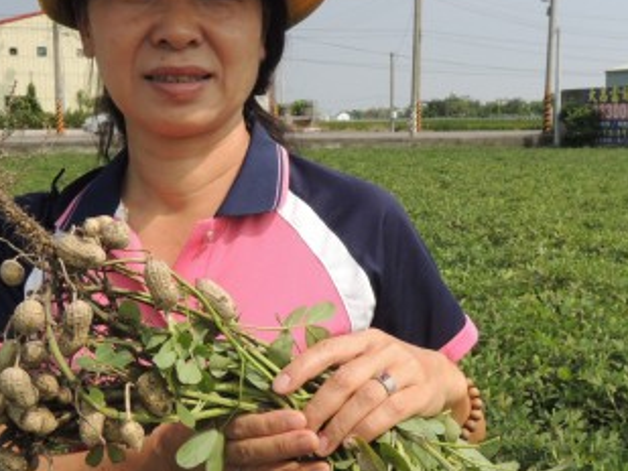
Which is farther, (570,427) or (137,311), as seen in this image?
(570,427)

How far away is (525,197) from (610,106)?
2193 centimetres

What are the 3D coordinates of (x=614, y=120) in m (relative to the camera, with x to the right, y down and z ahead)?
(10.65, -4.07, 33.35)

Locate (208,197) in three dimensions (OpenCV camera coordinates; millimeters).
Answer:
(-187, -67, 1707)

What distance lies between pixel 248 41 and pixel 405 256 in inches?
18.0

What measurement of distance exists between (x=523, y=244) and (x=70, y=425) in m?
7.72

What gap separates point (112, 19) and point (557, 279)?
586cm

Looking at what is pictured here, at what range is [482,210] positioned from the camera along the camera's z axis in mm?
11594

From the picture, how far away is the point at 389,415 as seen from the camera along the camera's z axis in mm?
1274

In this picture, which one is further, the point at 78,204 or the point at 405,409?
the point at 78,204

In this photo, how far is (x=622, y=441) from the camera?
3.65m

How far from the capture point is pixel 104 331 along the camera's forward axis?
1363mm

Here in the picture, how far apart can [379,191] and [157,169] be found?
1.30 feet

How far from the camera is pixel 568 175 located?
17569mm

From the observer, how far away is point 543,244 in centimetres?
854

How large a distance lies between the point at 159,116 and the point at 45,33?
167 feet

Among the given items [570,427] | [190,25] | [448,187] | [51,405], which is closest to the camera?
[51,405]

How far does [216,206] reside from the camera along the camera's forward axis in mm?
1706

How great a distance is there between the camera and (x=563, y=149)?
31.8 meters

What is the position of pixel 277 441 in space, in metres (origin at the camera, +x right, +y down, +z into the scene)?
(-0.05, 0.26, 1.23)

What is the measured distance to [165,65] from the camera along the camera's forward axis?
1.55m

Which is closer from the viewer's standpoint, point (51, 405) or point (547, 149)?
point (51, 405)

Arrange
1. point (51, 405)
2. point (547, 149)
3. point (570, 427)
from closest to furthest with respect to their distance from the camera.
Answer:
point (51, 405), point (570, 427), point (547, 149)
